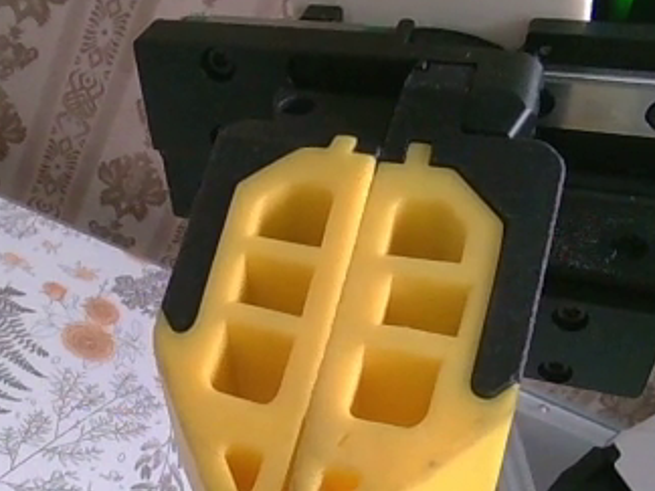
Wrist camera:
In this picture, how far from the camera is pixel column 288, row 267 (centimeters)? roughly 11 centimeters
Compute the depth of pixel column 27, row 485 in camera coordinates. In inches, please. roughly 17 inches
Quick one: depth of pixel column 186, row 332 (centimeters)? roughly 11 centimeters
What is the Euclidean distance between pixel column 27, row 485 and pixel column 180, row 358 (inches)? roughly 15 inches
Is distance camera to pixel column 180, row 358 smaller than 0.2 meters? yes
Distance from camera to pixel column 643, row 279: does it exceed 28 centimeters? no
